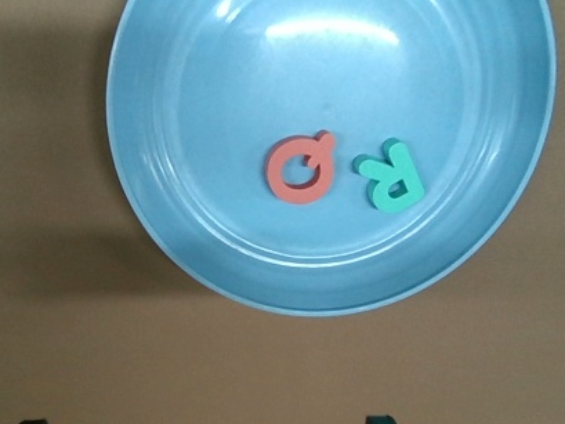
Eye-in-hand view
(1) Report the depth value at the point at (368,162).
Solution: Approx. 26.1 cm.
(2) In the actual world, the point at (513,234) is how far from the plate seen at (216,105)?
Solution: Approx. 17.3 cm.
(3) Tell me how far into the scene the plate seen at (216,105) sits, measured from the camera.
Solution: Approx. 24.4 cm.
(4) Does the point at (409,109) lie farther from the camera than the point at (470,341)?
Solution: No.
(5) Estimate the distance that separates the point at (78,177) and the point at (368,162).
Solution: Approx. 13.9 cm.
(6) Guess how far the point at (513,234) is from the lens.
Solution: Approx. 29.6 cm.
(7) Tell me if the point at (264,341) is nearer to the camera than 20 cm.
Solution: No.
